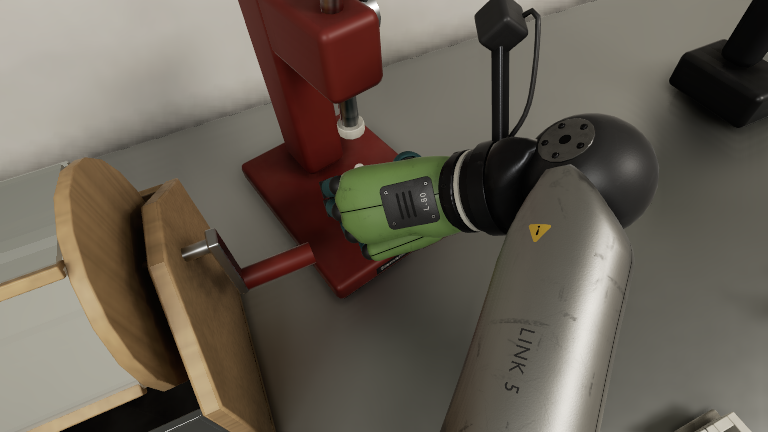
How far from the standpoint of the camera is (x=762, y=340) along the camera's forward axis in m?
0.375

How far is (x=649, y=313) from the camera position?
39.6 centimetres

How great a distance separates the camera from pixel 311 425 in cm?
35.6

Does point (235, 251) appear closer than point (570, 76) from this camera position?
Yes

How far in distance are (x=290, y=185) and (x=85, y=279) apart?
0.294 meters

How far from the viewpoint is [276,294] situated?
432 mm

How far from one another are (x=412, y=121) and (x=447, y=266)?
0.230 metres

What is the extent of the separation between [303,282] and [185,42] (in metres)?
0.342

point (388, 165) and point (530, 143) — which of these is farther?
point (388, 165)

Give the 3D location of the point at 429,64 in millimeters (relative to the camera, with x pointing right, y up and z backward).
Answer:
(70, 234, -659)

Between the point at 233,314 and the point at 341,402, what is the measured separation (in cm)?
11.9

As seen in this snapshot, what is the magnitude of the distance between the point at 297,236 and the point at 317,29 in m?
0.223

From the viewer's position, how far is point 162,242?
0.256 metres

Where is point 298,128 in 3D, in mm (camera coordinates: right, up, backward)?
(-87, 89, -437)

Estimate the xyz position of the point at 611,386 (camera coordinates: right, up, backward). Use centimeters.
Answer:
(19.2, -14.4, -36.0)

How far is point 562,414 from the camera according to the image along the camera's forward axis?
17.3cm

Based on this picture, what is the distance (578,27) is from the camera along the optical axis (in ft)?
2.284

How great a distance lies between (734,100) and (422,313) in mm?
467

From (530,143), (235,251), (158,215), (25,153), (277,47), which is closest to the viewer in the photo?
(530,143)

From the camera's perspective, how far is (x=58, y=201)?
0.216 m

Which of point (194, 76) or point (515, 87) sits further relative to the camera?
point (515, 87)

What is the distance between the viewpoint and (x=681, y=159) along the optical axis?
0.509 metres

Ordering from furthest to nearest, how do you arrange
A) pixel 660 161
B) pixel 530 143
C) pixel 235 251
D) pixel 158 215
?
pixel 660 161 → pixel 235 251 → pixel 158 215 → pixel 530 143
